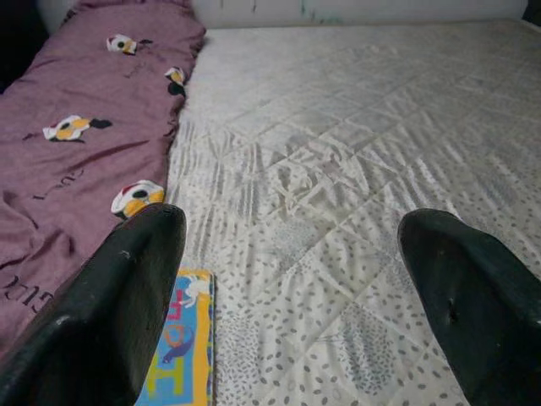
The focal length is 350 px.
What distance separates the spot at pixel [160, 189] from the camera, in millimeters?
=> Roughly 607 mm.
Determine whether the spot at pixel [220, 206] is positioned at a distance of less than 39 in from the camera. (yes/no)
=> Yes.
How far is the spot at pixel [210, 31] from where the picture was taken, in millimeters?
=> Roughly 1268 mm.
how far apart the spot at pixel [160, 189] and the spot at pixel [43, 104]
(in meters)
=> Roughly 0.475 m.
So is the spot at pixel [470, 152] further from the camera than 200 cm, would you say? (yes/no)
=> No.
